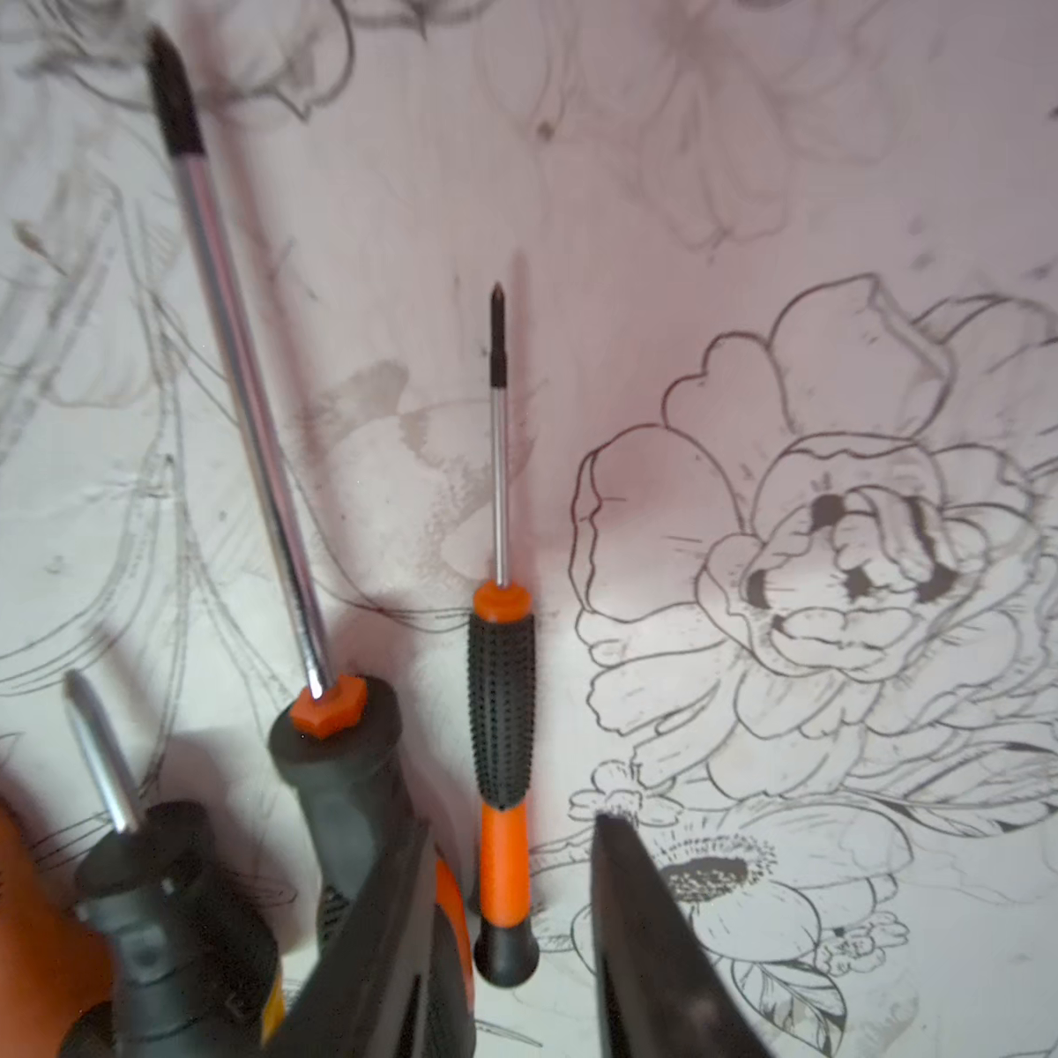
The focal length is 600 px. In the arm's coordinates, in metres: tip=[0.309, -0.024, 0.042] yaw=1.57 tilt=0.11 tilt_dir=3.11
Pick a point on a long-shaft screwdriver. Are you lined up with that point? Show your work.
Long-shaft screwdriver: pixel (500, 622)
Spot straight below the gripper: (515, 747)
Error right in the picture: about -0.003 m
Error up in the picture: about 0.026 m
Picture right, in the arm's axes = (cos(yaw), sin(yaw)) = (cos(1.57), sin(1.57)) = (0.001, 1.000)
Picture up, in the arm's axes = (-sin(yaw), cos(yaw)) = (-1.000, 0.001)
Move = error right * picture right + error up * picture up = -0.003 * (0.001, 1.000) + 0.026 * (-1.000, 0.001) = (-0.026, -0.003) m
Target = tip + move = (0.309, -0.024) + (-0.026, -0.003) = (0.283, -0.027) m
Length of the move = sqrt((-0.026)^2 + (-0.003)^2) = 0.026 m
Lined up (within 0.02 m)? 0.026 >= 0.02, so no
